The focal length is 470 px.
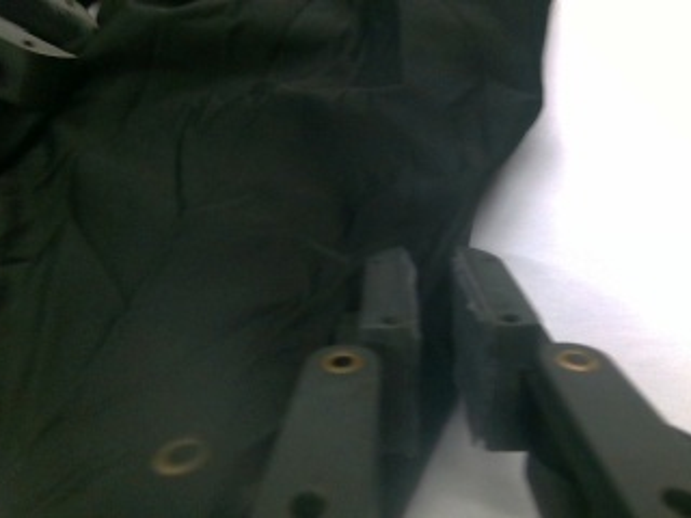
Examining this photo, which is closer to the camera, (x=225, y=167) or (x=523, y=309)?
(x=523, y=309)

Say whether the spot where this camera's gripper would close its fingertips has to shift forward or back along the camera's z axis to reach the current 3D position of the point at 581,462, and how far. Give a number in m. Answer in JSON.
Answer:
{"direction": "back", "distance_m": 0.058}

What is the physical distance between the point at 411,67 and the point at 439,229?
2.99 inches

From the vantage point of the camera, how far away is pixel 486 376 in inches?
2.93

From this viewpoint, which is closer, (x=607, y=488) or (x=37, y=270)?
(x=607, y=488)

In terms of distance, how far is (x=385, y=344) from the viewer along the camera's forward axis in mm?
75

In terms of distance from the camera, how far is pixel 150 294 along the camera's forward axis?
0.162m

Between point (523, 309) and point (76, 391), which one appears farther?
point (76, 391)

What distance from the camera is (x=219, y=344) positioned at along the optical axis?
141 mm

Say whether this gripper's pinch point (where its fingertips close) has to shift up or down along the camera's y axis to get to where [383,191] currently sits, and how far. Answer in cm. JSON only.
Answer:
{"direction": "up", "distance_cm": 3.0}

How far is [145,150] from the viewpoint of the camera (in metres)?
0.191

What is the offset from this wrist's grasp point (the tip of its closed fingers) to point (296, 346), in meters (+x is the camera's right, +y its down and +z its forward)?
(-0.032, 0.018, 0.022)

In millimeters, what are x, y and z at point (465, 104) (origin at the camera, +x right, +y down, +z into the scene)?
(45, -58, 173)

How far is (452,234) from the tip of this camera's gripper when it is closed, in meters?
0.033

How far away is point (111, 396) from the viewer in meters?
0.138

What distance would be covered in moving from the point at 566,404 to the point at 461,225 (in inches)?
3.35

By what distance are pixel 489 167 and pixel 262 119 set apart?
89mm

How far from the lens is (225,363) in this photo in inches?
5.31

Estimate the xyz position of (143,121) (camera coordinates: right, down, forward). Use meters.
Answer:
(-0.081, -0.055, 0.196)

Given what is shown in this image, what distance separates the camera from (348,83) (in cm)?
18.7

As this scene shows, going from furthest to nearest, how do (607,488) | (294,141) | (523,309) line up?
1. (294,141)
2. (523,309)
3. (607,488)

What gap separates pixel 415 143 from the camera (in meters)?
0.167

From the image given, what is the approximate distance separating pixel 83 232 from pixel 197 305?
2.38 inches

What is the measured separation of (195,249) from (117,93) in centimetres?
8.3

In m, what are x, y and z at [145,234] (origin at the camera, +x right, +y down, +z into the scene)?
(-0.071, -0.009, 0.175)

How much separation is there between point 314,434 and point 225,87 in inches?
6.82

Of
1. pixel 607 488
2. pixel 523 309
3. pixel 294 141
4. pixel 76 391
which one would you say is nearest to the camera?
pixel 607 488
